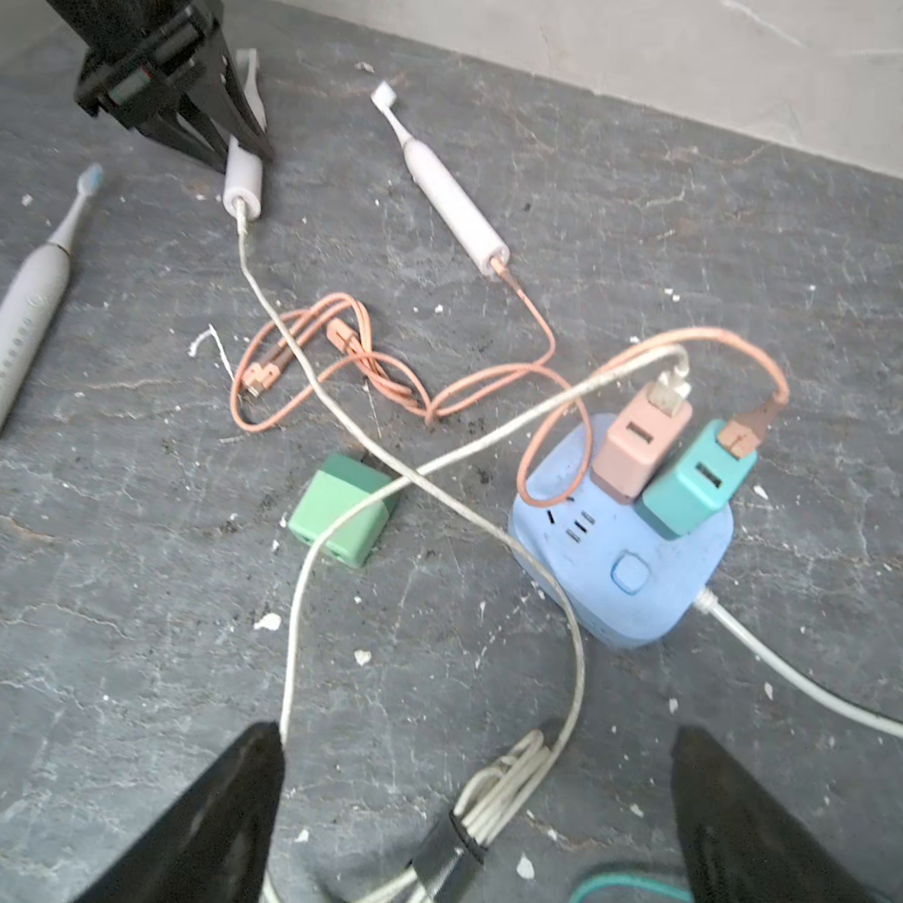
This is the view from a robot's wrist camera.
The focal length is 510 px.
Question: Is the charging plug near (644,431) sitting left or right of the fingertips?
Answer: Right.

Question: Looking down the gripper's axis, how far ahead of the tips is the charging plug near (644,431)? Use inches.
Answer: Roughly 5.8 inches ahead of the tips.

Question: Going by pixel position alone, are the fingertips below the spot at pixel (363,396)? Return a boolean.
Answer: True.

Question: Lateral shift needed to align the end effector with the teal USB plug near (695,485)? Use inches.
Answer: About 3.5 inches to the right, I think.

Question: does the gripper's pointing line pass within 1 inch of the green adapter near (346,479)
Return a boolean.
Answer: false

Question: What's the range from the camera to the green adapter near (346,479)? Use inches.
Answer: The green adapter near (346,479) sits about 10.6 inches away.

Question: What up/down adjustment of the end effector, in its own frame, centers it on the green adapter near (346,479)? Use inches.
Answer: The TCP, moving up or down in the gripper frame to center on the green adapter near (346,479), needs to go 1.7 inches down.

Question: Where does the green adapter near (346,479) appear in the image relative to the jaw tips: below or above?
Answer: In the image, the green adapter near (346,479) is above the jaw tips.

